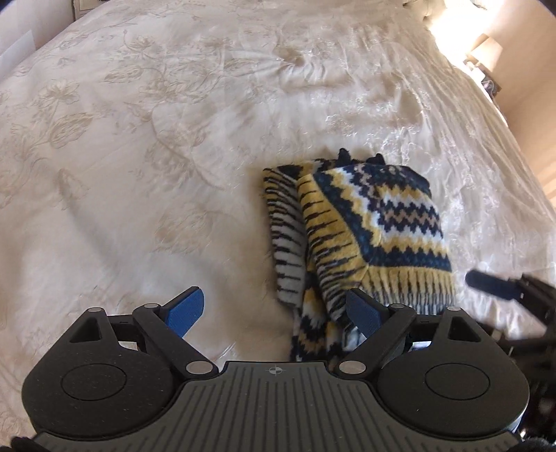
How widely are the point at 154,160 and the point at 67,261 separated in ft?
0.442

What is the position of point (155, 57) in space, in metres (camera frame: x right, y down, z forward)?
(-0.187, -0.273, 0.305)

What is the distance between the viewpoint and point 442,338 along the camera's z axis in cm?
6.4

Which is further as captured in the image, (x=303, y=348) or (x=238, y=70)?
(x=238, y=70)

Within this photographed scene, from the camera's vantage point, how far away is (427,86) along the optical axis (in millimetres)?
629

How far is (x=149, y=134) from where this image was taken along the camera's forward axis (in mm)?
249

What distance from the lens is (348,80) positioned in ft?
1.430

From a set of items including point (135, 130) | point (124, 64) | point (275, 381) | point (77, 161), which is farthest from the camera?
point (124, 64)

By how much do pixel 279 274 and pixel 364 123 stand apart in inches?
11.66

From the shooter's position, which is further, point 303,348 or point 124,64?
point 124,64

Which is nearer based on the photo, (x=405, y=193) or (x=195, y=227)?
(x=195, y=227)

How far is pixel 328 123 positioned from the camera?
34.9 cm

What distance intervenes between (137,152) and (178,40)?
271 millimetres

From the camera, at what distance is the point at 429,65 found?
29.97 inches

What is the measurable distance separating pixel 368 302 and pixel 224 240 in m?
0.155

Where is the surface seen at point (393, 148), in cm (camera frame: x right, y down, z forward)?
(19.5, -13.9, 38.1)

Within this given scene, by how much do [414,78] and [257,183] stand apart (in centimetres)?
70.7

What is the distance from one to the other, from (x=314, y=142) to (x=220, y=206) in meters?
0.158

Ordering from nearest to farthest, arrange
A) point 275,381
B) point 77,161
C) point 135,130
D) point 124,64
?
1. point 275,381
2. point 77,161
3. point 135,130
4. point 124,64

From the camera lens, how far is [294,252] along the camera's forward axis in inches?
9.64

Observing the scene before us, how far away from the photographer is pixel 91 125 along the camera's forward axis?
22.3cm

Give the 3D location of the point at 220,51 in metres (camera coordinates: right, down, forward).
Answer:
(-0.093, -0.304, 0.351)

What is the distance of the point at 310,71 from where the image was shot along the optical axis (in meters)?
0.399
